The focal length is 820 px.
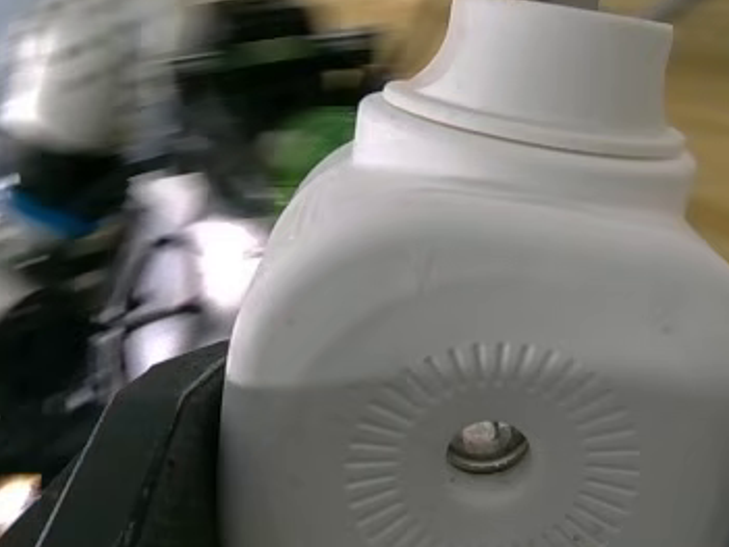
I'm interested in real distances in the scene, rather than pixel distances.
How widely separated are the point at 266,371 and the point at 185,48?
0.191 meters

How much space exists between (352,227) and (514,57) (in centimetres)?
2.2

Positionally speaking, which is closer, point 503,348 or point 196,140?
point 503,348

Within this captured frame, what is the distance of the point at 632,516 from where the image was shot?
0.082 meters

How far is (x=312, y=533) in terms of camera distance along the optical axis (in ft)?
0.274

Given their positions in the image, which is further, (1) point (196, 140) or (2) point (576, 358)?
(1) point (196, 140)

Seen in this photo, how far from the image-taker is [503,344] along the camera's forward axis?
0.076m

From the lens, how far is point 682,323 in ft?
0.244

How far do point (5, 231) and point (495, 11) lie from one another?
32.6 centimetres

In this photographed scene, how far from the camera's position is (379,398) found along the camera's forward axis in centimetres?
7.8

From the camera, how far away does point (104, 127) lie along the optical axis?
0.335 m

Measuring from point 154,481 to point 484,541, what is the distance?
0.036 m

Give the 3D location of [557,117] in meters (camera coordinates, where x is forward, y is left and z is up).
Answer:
(0.076, -0.018, 0.015)

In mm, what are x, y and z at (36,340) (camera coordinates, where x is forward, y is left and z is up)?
(348, 138, -28)

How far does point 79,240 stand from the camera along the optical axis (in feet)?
1.180

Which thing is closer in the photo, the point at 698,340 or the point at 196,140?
the point at 698,340

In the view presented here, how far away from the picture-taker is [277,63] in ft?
0.833

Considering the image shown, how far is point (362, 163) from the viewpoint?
0.288 ft

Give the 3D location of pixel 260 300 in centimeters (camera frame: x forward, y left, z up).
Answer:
(7.7, 1.0, -0.3)
